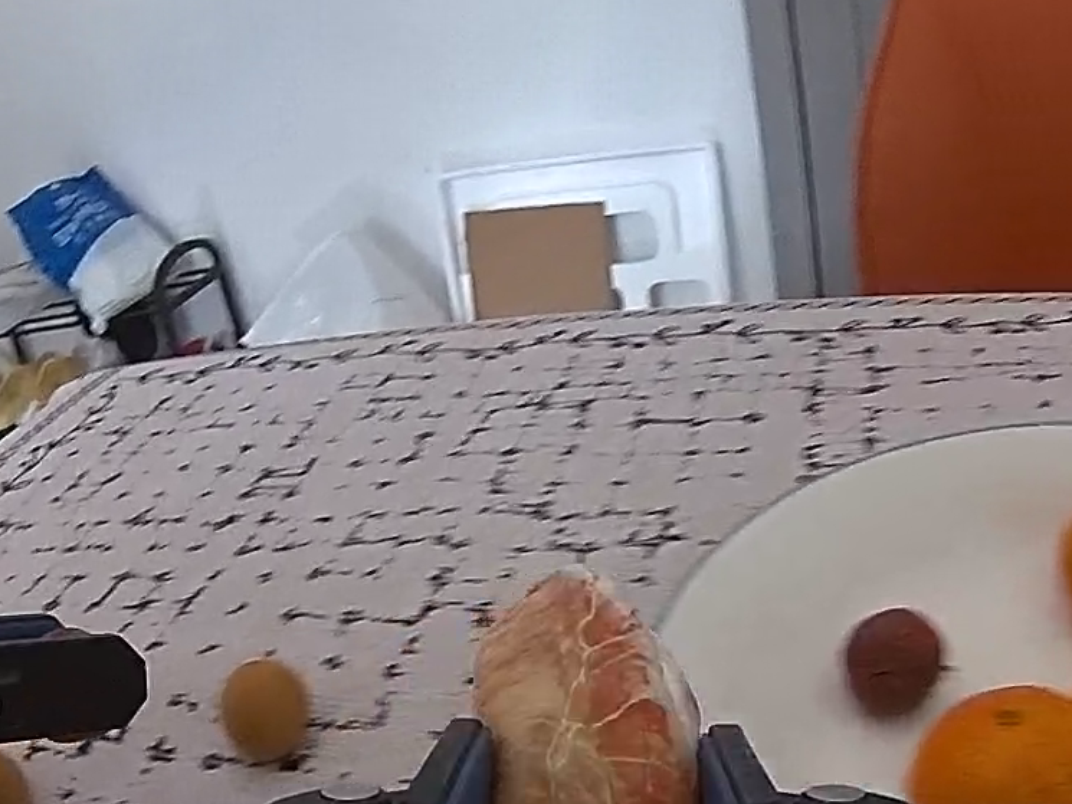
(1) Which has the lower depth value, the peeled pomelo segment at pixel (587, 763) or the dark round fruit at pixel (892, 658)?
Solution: That's the peeled pomelo segment.
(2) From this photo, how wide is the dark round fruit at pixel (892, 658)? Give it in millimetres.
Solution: I'd estimate 24 millimetres.
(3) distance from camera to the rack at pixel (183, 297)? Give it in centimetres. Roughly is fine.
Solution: Looks like 180 centimetres.
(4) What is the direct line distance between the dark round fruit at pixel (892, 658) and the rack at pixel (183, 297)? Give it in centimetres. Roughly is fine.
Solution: About 180 centimetres apart.
